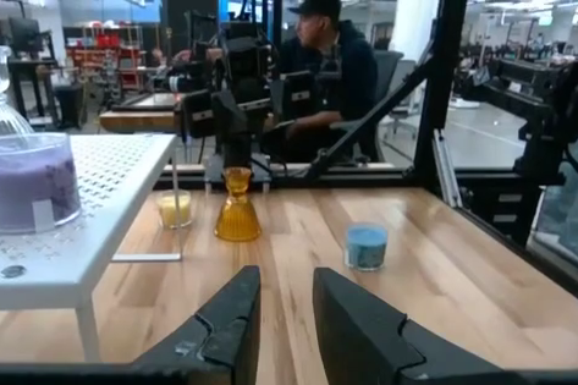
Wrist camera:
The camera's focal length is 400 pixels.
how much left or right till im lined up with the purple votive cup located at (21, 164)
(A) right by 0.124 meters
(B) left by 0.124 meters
B
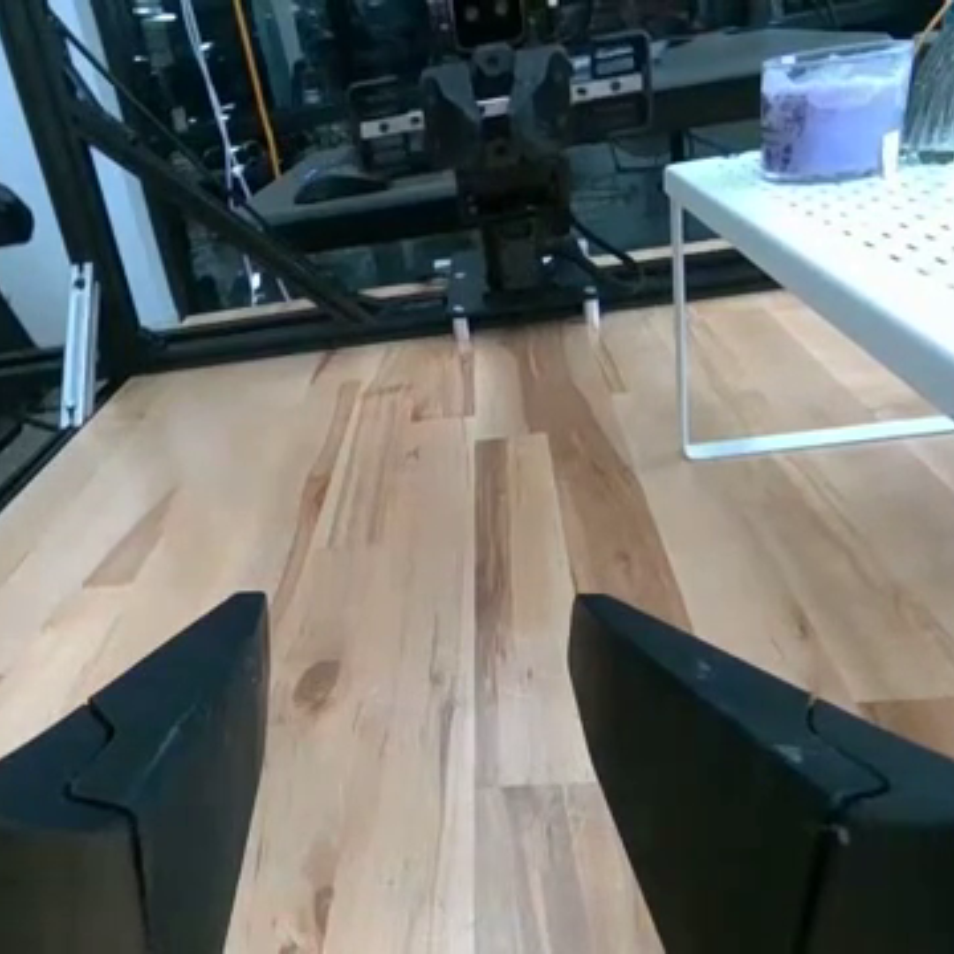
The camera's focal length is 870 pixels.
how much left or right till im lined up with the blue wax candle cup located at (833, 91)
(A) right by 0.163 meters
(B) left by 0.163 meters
A
